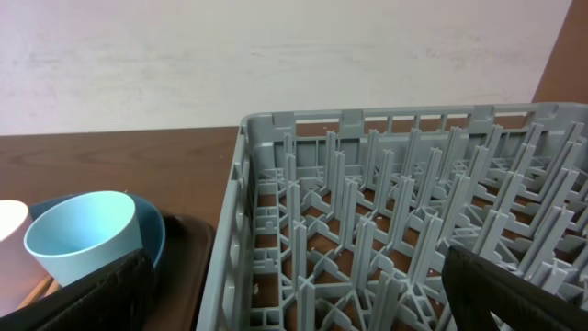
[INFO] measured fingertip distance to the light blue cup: 25.7cm
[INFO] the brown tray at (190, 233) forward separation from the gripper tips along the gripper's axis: 20.8cm
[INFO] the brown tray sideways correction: left 11.8cm
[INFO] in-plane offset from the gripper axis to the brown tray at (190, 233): left 11.8cm and down 14.5cm
